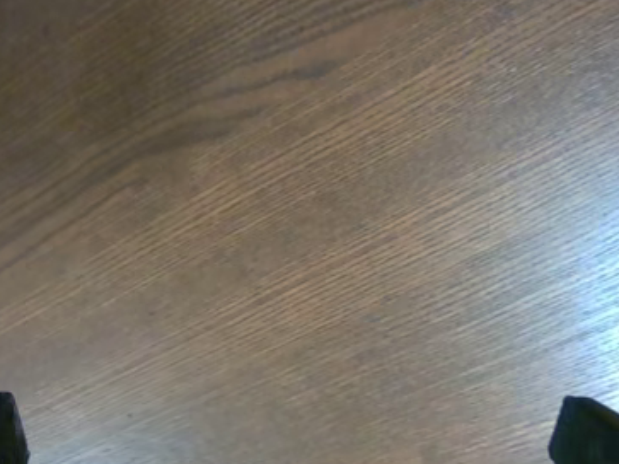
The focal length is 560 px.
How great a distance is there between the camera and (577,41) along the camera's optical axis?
215mm

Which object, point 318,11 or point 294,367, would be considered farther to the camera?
point 294,367

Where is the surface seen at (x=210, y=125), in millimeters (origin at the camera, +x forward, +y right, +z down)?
(238, -43, -46)

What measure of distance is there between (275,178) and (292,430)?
0.400 feet

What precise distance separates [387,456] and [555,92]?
0.18 meters

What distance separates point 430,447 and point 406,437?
1.2 cm

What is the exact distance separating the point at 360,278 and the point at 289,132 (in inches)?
2.81

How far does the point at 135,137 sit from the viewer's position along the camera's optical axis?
0.24 meters

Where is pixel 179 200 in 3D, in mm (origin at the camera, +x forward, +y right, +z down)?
(247, -58, -14)

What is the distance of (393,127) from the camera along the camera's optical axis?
9.06 inches

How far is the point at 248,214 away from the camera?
0.804 ft

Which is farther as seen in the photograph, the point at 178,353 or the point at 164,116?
the point at 178,353

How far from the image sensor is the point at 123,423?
277mm

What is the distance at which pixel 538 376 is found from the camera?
248mm

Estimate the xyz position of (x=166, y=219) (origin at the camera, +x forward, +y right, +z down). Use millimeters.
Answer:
(250, -65, -6)

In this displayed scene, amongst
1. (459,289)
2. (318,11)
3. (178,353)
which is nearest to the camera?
(318,11)

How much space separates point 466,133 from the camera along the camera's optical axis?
0.747 feet

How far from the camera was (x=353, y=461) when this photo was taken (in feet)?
0.88

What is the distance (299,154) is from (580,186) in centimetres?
11.6

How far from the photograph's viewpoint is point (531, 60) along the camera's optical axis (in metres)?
0.22

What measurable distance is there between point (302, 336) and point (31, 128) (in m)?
0.16

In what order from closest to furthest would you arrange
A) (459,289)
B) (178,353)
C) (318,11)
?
(318,11)
(459,289)
(178,353)

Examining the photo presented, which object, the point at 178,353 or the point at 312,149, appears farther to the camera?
the point at 178,353
